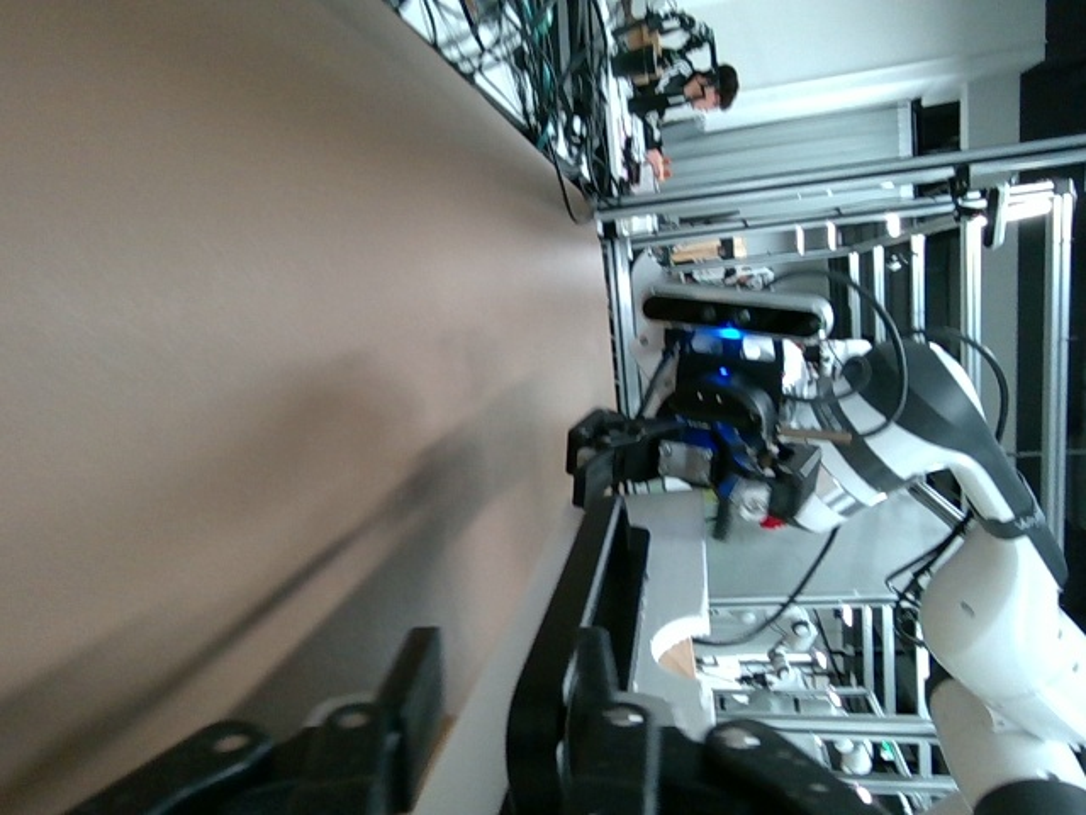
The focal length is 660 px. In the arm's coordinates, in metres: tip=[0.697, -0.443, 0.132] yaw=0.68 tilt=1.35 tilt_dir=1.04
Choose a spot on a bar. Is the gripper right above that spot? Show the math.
Bar: pixel (577, 576)
Spot straight below the gripper: (57, 658)
Offset right in the picture ≈ 0.023 m
Offset up in the picture ≈ 0.022 m
Picture right, in the arm's axes = (cos(yaw), sin(yaw)) = (cos(0.68), sin(0.68)) = (0.778, 0.629)
Picture up, in the arm's axes = (-sin(yaw), cos(yaw)) = (-0.629, 0.778)
Move = offset right × picture right + offset up × picture up = 0.023 × (0.778, 0.629) + 0.022 × (-0.629, 0.778) = (0.004, 0.032) m
Goal = tip + move = (0.697, -0.443) + (0.004, 0.032) = (0.701, -0.411) m
Distance to move = √(0.004² + 0.032²) = 0.032 m
Lined up (within 0.02 m)? 0.032 ≥ 0.02, so no
